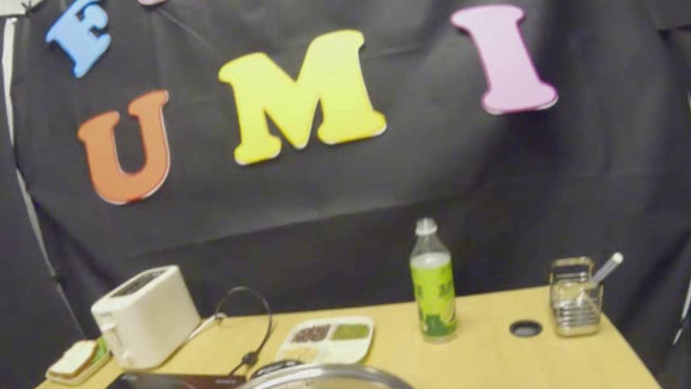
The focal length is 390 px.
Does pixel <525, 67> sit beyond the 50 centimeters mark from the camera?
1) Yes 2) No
1

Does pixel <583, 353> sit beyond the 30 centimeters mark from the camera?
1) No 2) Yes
2

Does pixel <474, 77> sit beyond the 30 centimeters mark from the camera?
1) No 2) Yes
2

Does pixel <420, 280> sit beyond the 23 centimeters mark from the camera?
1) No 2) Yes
2

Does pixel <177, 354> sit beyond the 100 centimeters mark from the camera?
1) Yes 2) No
2

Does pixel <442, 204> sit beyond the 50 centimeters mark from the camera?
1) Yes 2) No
1

